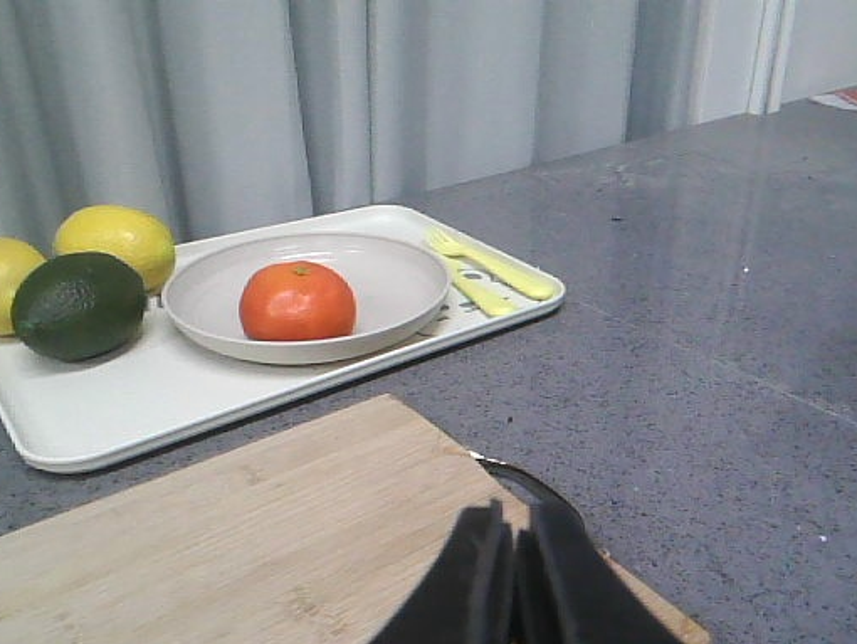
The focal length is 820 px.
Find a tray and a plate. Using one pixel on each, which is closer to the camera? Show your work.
Tray: at (78, 419), depth ≈ 47.7 cm
Plate: at (399, 281), depth ≈ 65.1 cm
Comparison: 47.7 < 65.1
Closer: tray
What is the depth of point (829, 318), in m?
0.621
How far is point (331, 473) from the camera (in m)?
0.415
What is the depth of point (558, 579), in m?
0.095
